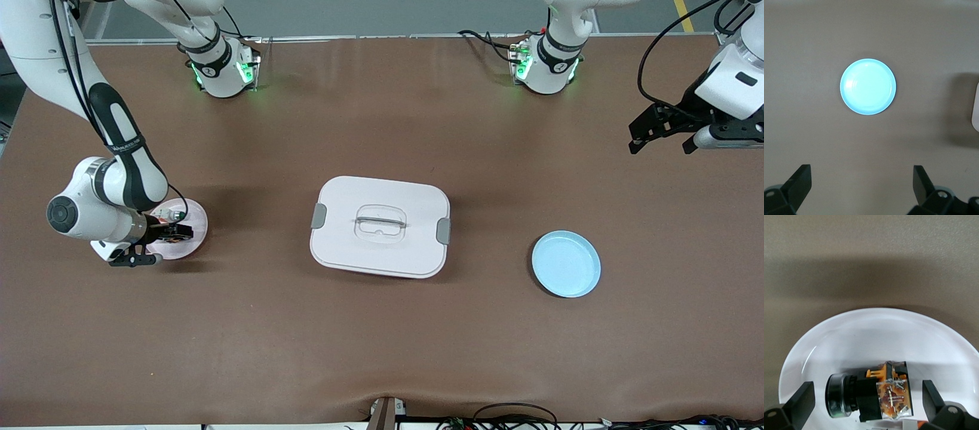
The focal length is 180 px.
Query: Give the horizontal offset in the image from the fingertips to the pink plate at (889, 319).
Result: right 1.7 cm
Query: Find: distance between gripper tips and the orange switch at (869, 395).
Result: 2.9 cm
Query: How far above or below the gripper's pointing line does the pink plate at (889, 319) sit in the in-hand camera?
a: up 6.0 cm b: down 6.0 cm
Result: a
